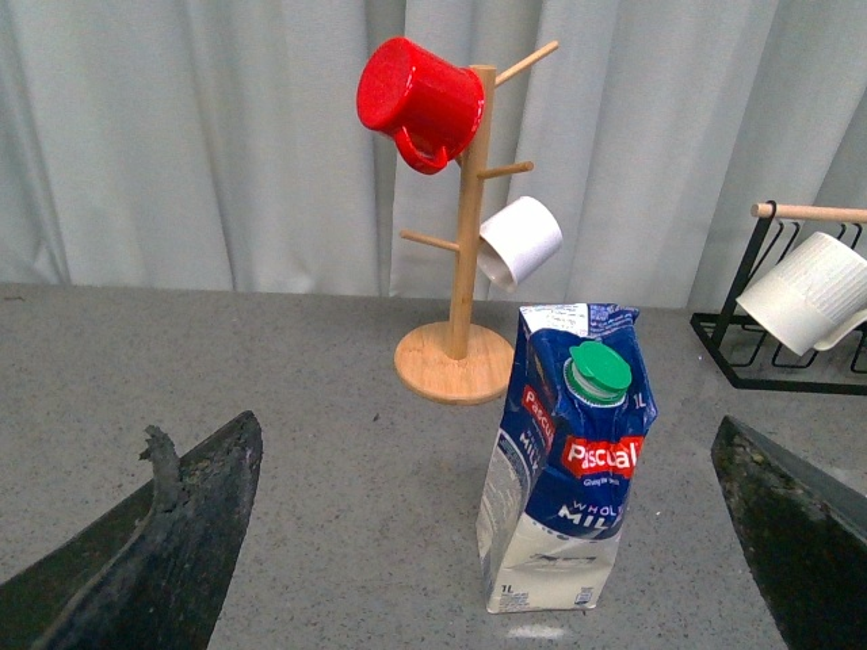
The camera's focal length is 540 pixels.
If we only count the gripper's forward direction, how far is the glossy red mug at (417, 98) from the fingertips? Use a full sentence. Answer: Only counting the approach direction, the glossy red mug at (417, 98) is forward of the fingertip plane by 322 mm.
Does the glossy red mug at (417, 98) appear on the left or right relative to the tool tip? Use a full sentence. Answer: For alignment with the glossy red mug at (417, 98), the direction of travel is left.
Looking at the wrist feed, should the fingers be moved up or down to point at the glossy red mug at (417, 98)? Use a full sentence. Answer: Going by the hand-eye camera, the hand must shift toward the glossy red mug at (417, 98) up.
